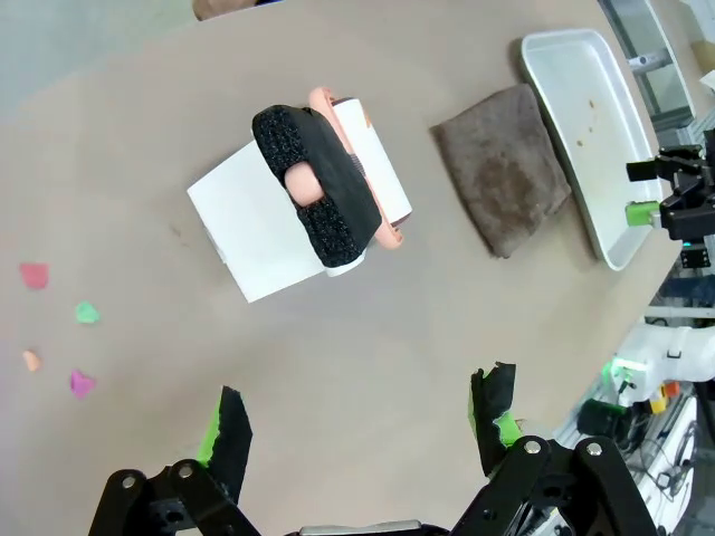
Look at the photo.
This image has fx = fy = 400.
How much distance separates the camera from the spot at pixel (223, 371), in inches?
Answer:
12.1 in.
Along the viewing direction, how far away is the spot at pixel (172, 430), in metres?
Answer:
0.286 m.
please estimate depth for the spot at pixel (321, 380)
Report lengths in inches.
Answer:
13.6 in.
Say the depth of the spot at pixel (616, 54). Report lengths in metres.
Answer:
0.619 m.
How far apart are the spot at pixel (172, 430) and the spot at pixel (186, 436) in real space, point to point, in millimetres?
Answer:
12 mm.
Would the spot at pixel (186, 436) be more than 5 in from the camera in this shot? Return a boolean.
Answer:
True
